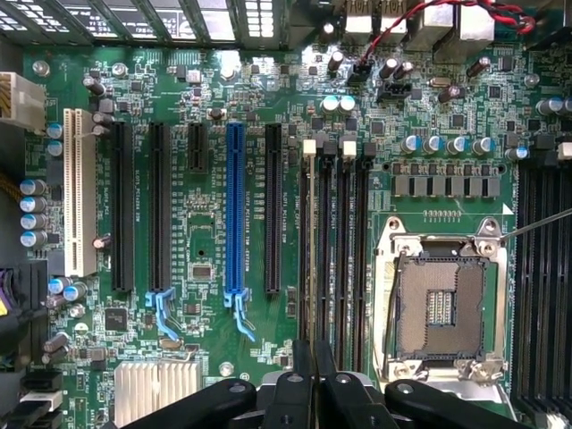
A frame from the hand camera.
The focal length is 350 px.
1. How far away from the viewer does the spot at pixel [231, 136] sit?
7.3 in.
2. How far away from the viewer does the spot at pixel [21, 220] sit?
7.5 in.
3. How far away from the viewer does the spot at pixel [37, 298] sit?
7.3 in.
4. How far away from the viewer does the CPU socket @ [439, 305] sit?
7.9 in.
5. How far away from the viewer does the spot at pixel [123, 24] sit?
6.7 in.
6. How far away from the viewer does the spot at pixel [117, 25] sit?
6.8 in.
